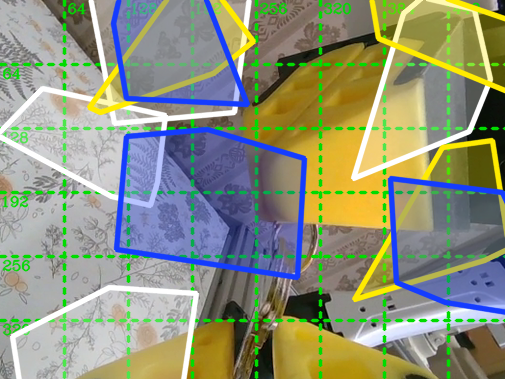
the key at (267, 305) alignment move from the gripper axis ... right: 3 millimeters and up: 15 millimeters
